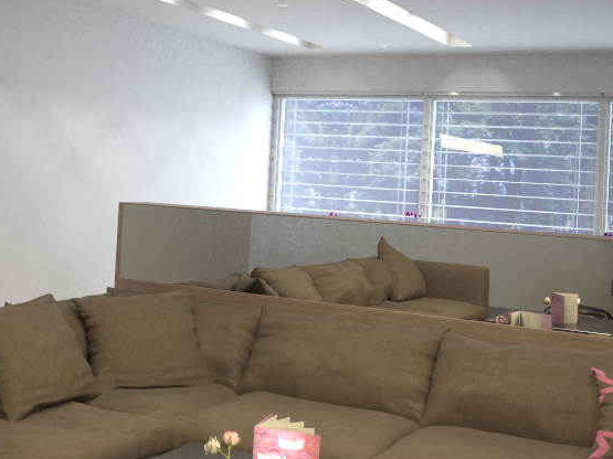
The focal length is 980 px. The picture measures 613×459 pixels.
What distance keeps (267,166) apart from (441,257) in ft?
25.0

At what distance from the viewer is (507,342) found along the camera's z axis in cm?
349

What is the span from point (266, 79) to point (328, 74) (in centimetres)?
71

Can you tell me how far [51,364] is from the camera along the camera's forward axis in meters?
3.05

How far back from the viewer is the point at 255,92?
421 inches

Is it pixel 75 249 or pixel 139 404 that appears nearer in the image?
pixel 139 404

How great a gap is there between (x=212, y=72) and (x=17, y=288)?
3.43 metres

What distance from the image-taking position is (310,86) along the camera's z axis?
426 inches

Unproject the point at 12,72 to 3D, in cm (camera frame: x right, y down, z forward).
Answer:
(-220, -117, 710)

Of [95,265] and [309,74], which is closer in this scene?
[95,265]

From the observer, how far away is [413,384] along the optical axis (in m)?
3.29

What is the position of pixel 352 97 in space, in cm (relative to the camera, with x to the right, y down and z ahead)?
(51, -145, 1076)

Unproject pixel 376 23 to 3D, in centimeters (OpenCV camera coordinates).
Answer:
(60, -176, 832)

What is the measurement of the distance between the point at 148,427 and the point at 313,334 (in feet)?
2.38

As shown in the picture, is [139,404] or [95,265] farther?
[95,265]

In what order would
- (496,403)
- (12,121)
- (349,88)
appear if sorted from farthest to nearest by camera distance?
1. (349,88)
2. (12,121)
3. (496,403)

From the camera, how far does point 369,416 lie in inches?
127

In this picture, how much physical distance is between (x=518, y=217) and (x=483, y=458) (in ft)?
24.5

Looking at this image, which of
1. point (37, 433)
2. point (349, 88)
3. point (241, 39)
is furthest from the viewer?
point (349, 88)

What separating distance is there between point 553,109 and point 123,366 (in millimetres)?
7437

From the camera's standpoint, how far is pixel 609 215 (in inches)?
384

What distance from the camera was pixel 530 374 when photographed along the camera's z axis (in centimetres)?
313

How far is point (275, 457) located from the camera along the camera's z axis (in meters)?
2.27
